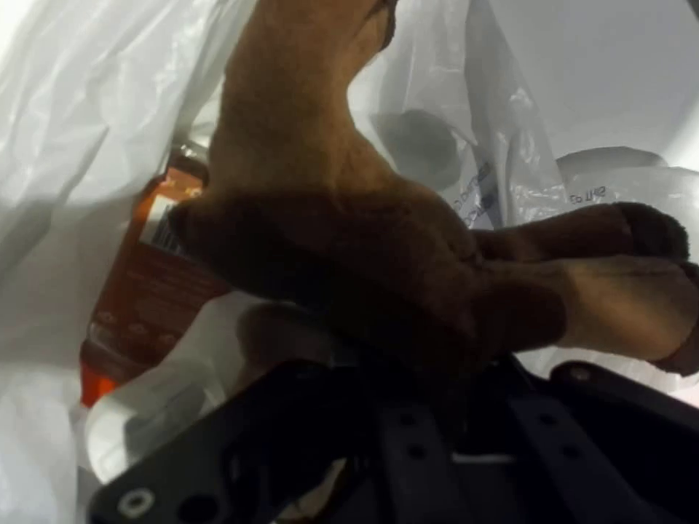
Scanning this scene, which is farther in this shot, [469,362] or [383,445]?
[469,362]

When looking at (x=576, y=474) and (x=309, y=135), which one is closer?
(x=576, y=474)

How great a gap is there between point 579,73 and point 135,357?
235 mm

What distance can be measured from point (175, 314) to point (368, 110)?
115 mm

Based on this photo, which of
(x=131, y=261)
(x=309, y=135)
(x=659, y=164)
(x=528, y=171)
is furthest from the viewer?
(x=659, y=164)

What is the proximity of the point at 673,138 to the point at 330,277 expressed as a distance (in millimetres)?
248

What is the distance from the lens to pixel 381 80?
0.724ft

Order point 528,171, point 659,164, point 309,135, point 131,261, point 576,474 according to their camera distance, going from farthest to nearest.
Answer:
1. point 659,164
2. point 528,171
3. point 131,261
4. point 309,135
5. point 576,474

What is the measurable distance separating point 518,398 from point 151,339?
0.128m

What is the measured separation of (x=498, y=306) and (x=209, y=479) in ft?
0.226

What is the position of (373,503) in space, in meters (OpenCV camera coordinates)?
(0.004, 0.038, 0.085)

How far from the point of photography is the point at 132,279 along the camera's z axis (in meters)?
0.181

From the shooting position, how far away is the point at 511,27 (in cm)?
24.7

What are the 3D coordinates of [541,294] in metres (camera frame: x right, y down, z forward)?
(0.041, 0.007, 0.119)

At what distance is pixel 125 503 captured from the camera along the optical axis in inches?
3.18

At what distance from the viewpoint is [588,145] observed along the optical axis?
0.273 m

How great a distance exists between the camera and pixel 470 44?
0.799 ft

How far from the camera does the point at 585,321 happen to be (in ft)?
0.394

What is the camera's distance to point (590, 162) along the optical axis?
0.259 metres

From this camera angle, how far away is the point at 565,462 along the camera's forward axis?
0.089 meters

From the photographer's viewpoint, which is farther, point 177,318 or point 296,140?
point 177,318

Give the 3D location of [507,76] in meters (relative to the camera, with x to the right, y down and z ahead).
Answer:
(0.072, -0.086, 0.253)
